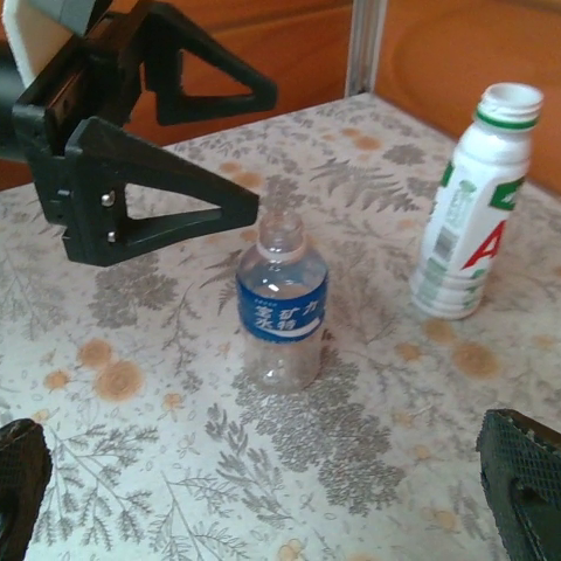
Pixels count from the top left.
Which gripper side, right or left, should face away from the white bottle at 483,178 for a sideways push, as the camera sees it?
Answer:
Left
Turning the photo upside down by flipping it top to bottom, on which side would the white bottle at 483,178 appear, left or right?
Answer:
Right
